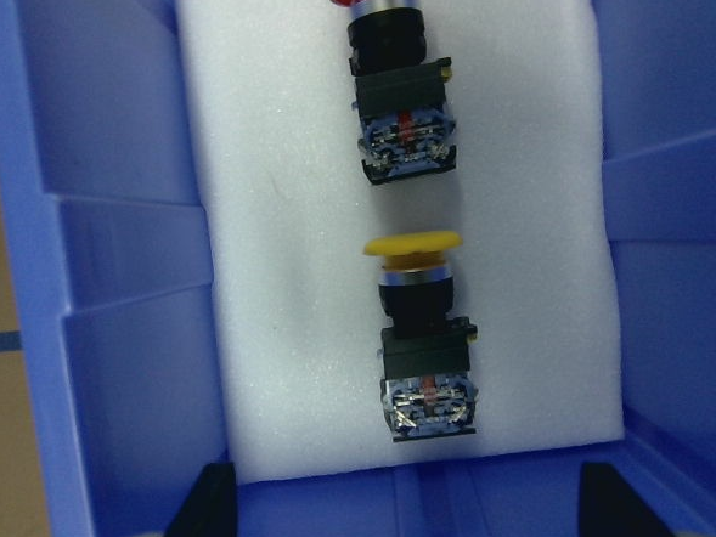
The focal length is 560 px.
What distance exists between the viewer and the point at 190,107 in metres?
0.240

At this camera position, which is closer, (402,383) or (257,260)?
(402,383)

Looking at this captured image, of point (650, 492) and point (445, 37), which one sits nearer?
point (650, 492)

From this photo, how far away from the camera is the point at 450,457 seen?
0.243 metres

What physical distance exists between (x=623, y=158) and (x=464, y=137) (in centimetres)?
6.2

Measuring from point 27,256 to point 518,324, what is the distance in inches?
7.11

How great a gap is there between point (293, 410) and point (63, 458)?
0.116 metres

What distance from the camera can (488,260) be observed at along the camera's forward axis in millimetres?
238

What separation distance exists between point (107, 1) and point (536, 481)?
0.231 meters

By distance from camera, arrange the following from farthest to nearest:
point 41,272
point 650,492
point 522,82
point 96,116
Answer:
point 522,82 > point 650,492 > point 96,116 > point 41,272

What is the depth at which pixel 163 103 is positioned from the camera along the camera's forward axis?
0.711 ft

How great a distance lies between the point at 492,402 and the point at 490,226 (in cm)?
7.5

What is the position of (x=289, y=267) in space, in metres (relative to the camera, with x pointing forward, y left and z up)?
(0.242, 0.029, 0.000)

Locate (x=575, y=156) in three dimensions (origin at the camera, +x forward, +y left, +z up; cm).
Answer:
(23.2, -9.0, 4.7)

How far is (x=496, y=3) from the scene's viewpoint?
0.231m

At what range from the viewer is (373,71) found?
0.210m

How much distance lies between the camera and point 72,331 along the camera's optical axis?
141 mm

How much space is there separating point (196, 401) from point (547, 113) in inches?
7.15

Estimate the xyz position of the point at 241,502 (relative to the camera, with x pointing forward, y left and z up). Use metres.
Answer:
(0.236, 0.049, -0.098)

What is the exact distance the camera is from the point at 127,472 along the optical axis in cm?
16.0

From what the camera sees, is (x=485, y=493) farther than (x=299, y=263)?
No

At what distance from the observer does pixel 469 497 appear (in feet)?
0.719

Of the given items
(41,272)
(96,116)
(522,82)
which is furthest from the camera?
(522,82)
